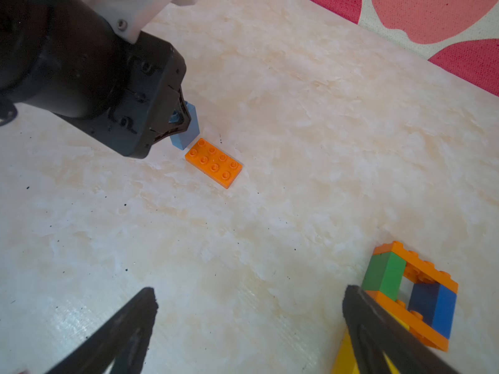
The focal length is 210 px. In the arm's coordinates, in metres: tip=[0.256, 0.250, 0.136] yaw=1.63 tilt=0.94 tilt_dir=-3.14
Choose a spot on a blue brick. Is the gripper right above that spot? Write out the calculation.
Blue brick: at (432, 301)
Going straight down, the gripper lands at: (238, 296)
Error right in the picture ≈ 0.179 m
Error up in the picture ≈ -0.002 m
Picture right, in the arm's axes = (cos(yaw), sin(yaw)) = (cos(1.63), sin(1.63)) = (-0.059, 0.998)
Picture up, in the arm's axes = (-sin(yaw), cos(yaw)) = (-0.998, -0.059)
Move = error right × picture right + error up × picture up = 0.179 × (-0.059, 0.998) + (-0.002) × (-0.998, -0.059) = (-0.009, 0.179) m
Goal = tip + move = (0.256, 0.250) + (-0.009, 0.179) = (0.247, 0.429) m
Length of the move = √((-0.009)² + 0.179²) = 0.179 m
Lined up (within 0.02 m)? 0.179 ≥ 0.02, so no
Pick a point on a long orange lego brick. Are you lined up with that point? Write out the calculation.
Long orange lego brick: at (420, 270)
Going straight down, the gripper lands at: (238, 296)
Error right in the picture ≈ 0.175 m
Error up in the picture ≈ 0.024 m
Picture right, in the arm's axes = (cos(yaw), sin(yaw)) = (cos(1.63), sin(1.63)) = (-0.059, 0.998)
Picture up, in the arm's axes = (-sin(yaw), cos(yaw)) = (-0.998, -0.059)
Move = error right × picture right + error up × picture up = 0.175 × (-0.059, 0.998) + 0.024 × (-0.998, -0.059) = (-0.034, 0.173) m
Goal = tip + move = (0.256, 0.250) + (-0.034, 0.173) = (0.222, 0.423) m
Length of the move = √((-0.034)² + 0.173²) = 0.176 m
Lined up (within 0.02 m)? 0.176 ≥ 0.02, so no
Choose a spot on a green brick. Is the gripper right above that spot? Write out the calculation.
Green brick: at (385, 271)
Going straight down, the gripper lands at: (238, 296)
Error right in the picture ≈ 0.138 m
Error up in the picture ≈ 0.022 m
Picture right, in the arm's axes = (cos(yaw), sin(yaw)) = (cos(1.63), sin(1.63)) = (-0.059, 0.998)
Picture up, in the arm's axes = (-sin(yaw), cos(yaw)) = (-0.998, -0.059)
Move = error right × picture right + error up × picture up = 0.138 × (-0.059, 0.998) + 0.022 × (-0.998, -0.059) = (-0.030, 0.136) m
Goal = tip + move = (0.256, 0.250) + (-0.030, 0.136) = (0.226, 0.386) m
Length of the move = √((-0.030)² + 0.136²) = 0.139 m
Lined up (within 0.02 m)? 0.139 ≥ 0.02, so no
